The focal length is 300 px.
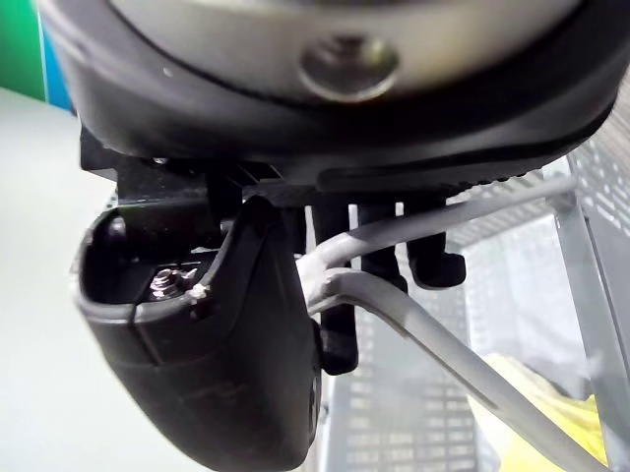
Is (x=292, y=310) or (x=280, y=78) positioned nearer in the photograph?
(x=280, y=78)

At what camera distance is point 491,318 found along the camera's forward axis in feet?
1.173

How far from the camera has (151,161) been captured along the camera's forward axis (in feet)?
0.196

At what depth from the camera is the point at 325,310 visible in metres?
0.115

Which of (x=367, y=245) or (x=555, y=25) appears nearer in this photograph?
(x=555, y=25)

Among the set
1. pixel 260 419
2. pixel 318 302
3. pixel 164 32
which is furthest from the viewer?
pixel 318 302

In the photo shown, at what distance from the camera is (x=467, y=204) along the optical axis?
0.119 meters

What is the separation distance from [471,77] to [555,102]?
0.058 feet

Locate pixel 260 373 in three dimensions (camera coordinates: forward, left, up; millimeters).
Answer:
(61, 12, -27)

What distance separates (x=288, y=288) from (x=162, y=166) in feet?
0.125

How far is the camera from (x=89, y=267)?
0.180ft

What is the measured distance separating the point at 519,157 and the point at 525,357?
1.073 feet

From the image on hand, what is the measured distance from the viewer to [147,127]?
5.1 cm

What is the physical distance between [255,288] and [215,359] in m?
0.014

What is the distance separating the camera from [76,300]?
50 millimetres

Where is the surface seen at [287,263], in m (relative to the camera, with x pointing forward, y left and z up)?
(0.074, 0.008, -0.006)

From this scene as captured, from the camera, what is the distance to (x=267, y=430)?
6.6cm

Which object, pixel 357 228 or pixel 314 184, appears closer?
pixel 314 184

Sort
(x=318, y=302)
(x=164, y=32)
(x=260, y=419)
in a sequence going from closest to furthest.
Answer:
(x=164, y=32)
(x=260, y=419)
(x=318, y=302)

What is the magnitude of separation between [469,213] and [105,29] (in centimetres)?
11.9

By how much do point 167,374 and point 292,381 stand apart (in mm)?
32

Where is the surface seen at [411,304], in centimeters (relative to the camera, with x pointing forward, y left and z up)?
(10.6, -3.2, -2.3)

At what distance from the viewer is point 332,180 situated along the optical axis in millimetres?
64
